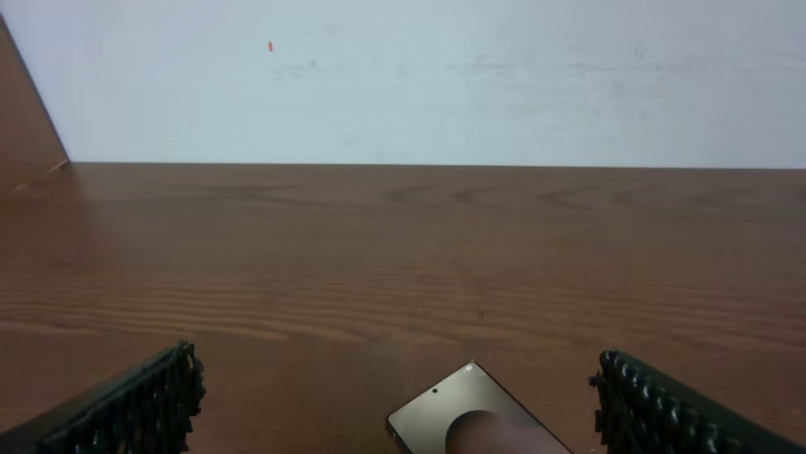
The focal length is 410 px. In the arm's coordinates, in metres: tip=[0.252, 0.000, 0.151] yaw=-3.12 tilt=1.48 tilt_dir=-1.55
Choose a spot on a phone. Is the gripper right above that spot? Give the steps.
Phone: at (466, 418)
Going straight down, the gripper lands: below the picture
Gap right in the picture ≈ 0.037 m
Gap up in the picture ≈ 0.092 m
Picture right, in the arm's axes = (cos(yaw), sin(yaw)) = (cos(-3.12), sin(-3.12)) = (-1.000, -0.022)
Picture up, in the arm's axes = (-sin(yaw), cos(yaw)) = (0.022, -1.000)
Move = gap right · picture right + gap up · picture up = 0.037 · (-1.000, -0.022) + 0.092 · (0.022, -1.000) = (-0.035, -0.093) m
New position = tip + move = (0.252, 0.000) + (-0.035, -0.093) = (0.217, -0.093) m
Length of the move = √((-0.035)² + (-0.093)²) = 0.099 m
Lined up (within 0.02 m)? 0.099 ≥ 0.02, so no
